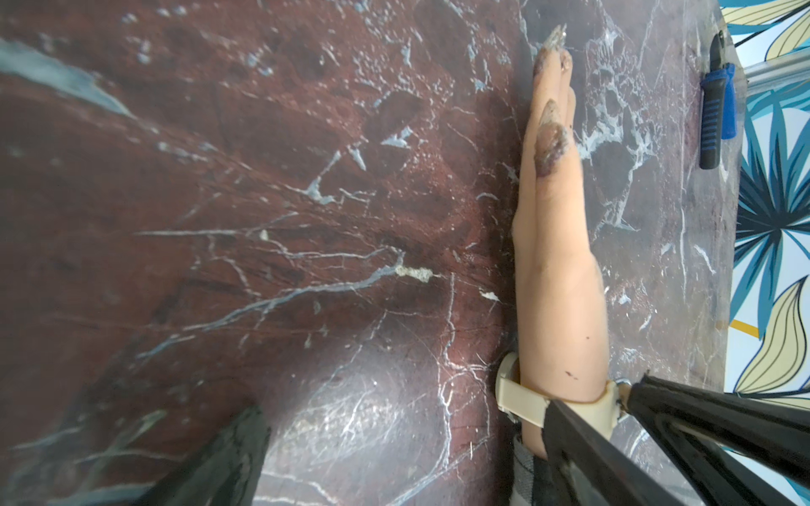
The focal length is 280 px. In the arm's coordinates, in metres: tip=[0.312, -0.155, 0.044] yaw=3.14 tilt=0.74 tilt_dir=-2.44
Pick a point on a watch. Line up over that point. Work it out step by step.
Watch: at (522, 401)
Spot straight below the gripper: (364, 380)
Offset right in the image ≈ 0.076 m
Offset up in the image ≈ -0.022 m
Image right, in the arm's axes = (cos(yaw), sin(yaw)) = (cos(3.14), sin(3.14)) = (-1.000, 0.002)
Image up, in the arm's axes = (-sin(yaw), cos(yaw)) = (-0.002, -1.000)
Move = offset right × image right + offset up × image up = 0.076 × (-1.000, 0.002) + (-0.022) × (-0.002, -1.000) = (-0.076, 0.022) m
Target = tip + move = (0.312, -0.155) + (-0.076, 0.022) = (0.236, -0.133) m
Length of the move = √((-0.076)² + 0.022²) = 0.079 m
Already lined up (within 0.02 m)? 0.079 ≥ 0.02, so no
